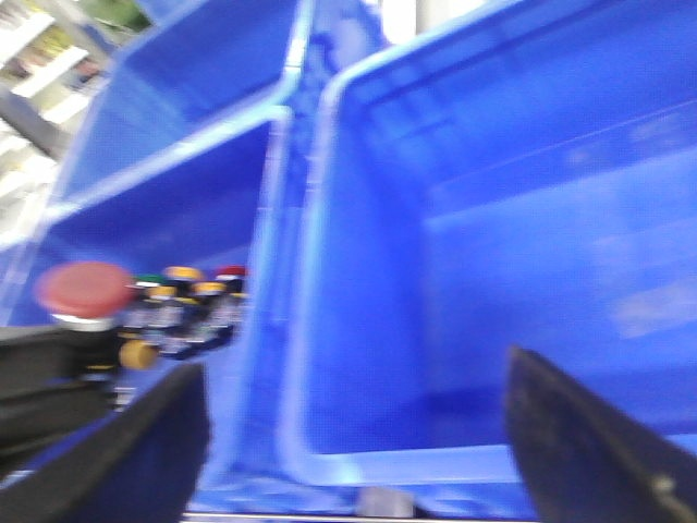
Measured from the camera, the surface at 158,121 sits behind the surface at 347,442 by fifty-six centimetres.
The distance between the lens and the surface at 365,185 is forty-three centimetres.
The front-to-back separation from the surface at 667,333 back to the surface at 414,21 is thirty-three centimetres.
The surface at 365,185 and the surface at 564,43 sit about eighteen centimetres from each other.
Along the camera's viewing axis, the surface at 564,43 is thirty-nine centimetres out.
